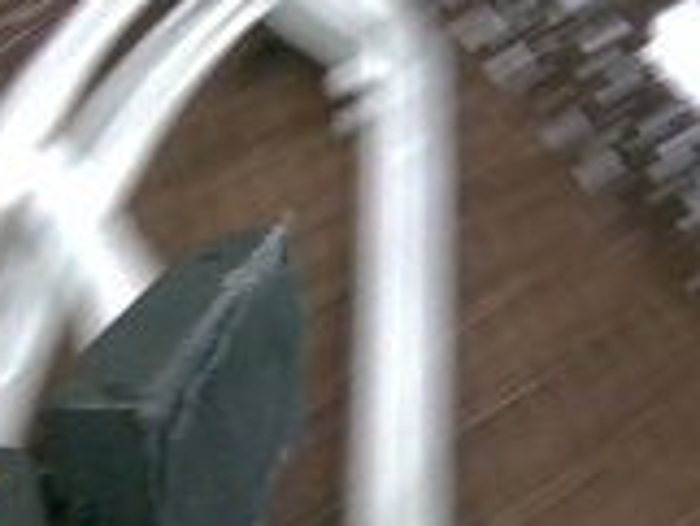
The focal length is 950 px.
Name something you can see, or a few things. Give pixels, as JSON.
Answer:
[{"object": "white hangers", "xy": [384, 362]}]

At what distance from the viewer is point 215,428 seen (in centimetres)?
8.2

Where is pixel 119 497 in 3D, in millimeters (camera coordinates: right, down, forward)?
(-16, 17, 73)

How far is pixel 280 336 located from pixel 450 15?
24.3cm

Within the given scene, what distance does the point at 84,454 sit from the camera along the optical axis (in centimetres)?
7.3

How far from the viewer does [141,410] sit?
71 mm

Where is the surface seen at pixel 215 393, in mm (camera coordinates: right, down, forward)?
(-11, 11, 82)

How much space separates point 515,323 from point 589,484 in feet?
0.172

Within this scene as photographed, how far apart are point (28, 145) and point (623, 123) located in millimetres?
175

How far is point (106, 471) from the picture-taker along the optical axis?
72 millimetres

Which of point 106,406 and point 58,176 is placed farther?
point 58,176

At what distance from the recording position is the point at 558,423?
26.5 centimetres

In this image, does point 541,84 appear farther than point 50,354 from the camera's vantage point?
Yes

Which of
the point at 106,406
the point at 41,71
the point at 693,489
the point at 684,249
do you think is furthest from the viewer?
the point at 41,71

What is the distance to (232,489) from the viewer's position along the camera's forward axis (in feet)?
0.278

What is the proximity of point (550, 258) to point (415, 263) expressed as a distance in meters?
0.044

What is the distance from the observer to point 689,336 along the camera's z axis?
10.88 inches

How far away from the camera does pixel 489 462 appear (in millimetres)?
260
